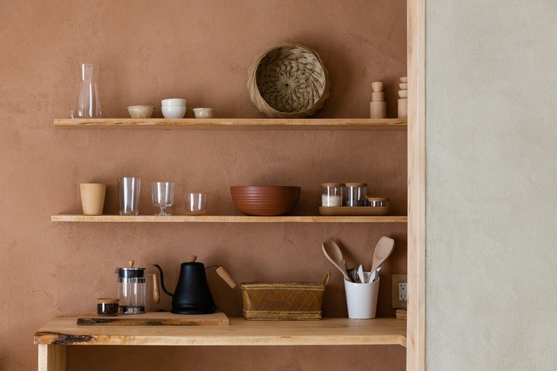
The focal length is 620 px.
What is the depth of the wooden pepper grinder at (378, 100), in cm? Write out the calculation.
Edge pixels: (378, 81), (378, 119)
True span ≈ 16.5 cm
Apparent span = 119 - 81 = 38 px
Distance from the camera = focal length × true span / apparent span = 620 × 16.5 / 38 = 269.2 cm
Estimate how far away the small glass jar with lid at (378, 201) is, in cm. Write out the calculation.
Edge pixels: (365, 201), (389, 202)
True span ≈ 10.0 cm
Apparent span = √((389 - 365)² + (202 - 201)²) = 24 px
Distance from the camera = focal length × true span / apparent span = 620 × 10.0 / 24 = 258.3 cm
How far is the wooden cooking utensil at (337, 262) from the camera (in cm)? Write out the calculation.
Edge pixels: (325, 240), (350, 282)
True span ≈ 21.0 cm
Apparent span = √((350 - 325)² + (282 - 240)²) = 49 px
Distance from the camera = focal length × true span / apparent span = 620 × 21.0 / 49 = 265.7 cm
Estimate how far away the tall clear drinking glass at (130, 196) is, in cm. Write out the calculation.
Edge pixels: (129, 176), (129, 215)
True span ≈ 16.2 cm
Apparent span = 215 - 176 = 39 px
Distance from the camera = focal length × true span / apparent span = 620 × 16.2 / 39 = 257.5 cm
